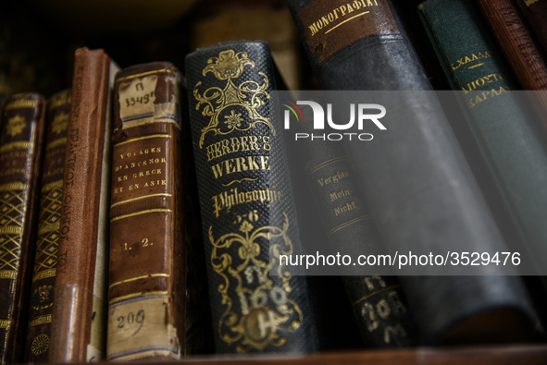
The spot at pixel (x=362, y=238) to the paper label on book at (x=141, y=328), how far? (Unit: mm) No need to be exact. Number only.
134
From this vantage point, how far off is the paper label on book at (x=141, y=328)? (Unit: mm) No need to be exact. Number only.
377
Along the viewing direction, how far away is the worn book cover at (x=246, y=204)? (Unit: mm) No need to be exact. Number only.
384
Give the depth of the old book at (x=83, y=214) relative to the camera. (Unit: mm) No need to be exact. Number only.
406
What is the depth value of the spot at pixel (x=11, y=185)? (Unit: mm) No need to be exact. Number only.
448
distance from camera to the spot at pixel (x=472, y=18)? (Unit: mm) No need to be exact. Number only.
423
